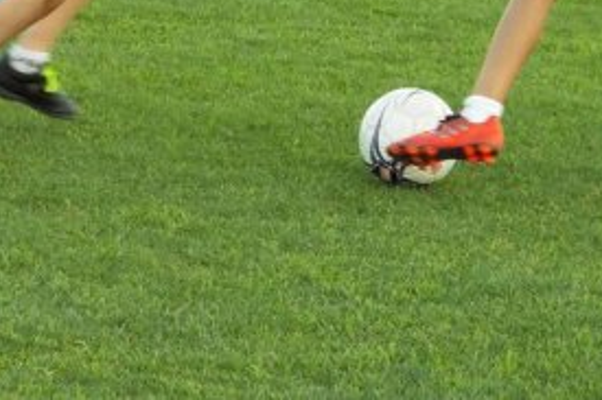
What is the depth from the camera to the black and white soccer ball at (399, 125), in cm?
926.6
